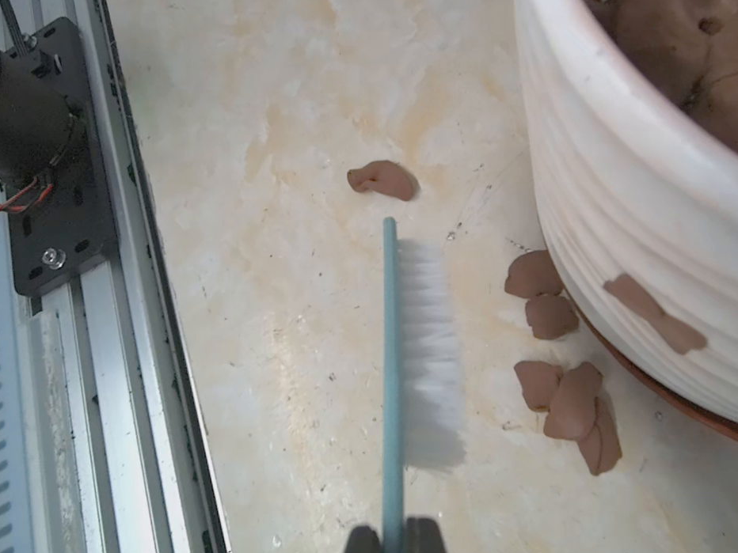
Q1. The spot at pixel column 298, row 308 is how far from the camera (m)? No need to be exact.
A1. 0.29 metres.

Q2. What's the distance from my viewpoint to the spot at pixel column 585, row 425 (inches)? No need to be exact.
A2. 9 inches.

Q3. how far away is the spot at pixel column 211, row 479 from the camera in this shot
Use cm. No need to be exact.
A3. 28 centimetres.

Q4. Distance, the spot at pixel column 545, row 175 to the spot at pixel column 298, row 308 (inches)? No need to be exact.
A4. 7 inches.

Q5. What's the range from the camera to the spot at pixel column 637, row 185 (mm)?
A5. 95 millimetres.

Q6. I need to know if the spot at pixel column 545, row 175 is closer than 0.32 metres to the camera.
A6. Yes.

